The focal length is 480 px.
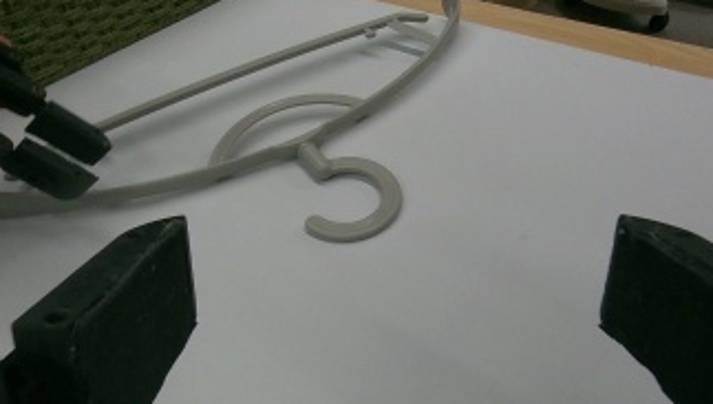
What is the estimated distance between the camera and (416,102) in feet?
1.169

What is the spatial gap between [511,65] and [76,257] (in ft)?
1.100

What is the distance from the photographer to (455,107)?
349 mm

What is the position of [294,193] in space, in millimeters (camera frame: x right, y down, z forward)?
(-38, -5, 295)

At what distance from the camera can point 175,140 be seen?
34.1 centimetres

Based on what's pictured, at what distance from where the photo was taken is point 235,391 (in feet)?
0.681

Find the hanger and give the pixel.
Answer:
[330,122]

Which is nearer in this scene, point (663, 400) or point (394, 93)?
point (663, 400)

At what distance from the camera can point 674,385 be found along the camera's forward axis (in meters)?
0.082

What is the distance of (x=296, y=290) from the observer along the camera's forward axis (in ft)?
0.800

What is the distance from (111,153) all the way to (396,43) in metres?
0.248

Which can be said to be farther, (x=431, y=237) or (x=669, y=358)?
(x=431, y=237)

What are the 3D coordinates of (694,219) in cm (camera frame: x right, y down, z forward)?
(18.4, 1.0, 26.1)

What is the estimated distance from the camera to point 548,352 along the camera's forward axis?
21.2 centimetres

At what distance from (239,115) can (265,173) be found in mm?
74

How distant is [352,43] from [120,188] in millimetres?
236

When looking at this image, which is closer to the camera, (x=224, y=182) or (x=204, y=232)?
(x=204, y=232)

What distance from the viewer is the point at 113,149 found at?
13.35 inches
